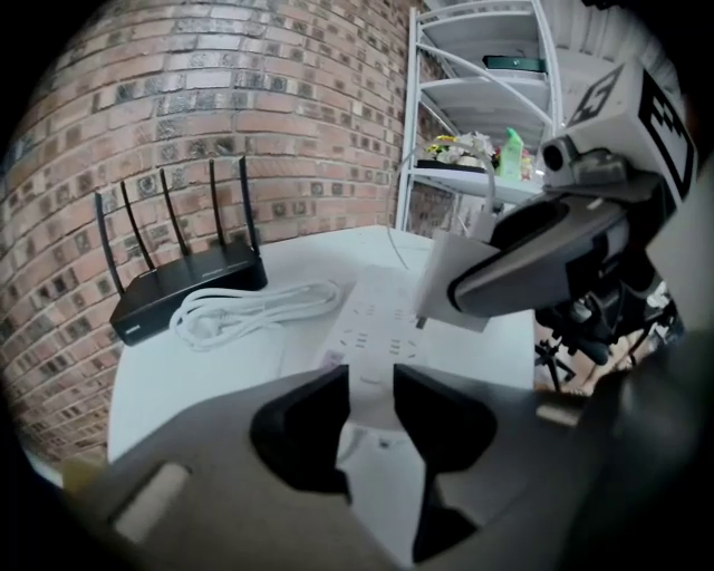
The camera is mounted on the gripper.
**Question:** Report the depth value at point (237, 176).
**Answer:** around 30.8 centimetres

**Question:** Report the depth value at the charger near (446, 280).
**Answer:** around 8.8 centimetres

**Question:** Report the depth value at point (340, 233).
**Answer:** around 55.4 centimetres

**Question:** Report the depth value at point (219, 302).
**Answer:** around 14.3 centimetres

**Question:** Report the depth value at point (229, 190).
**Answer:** around 30.8 centimetres

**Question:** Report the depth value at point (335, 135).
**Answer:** around 42.2 centimetres

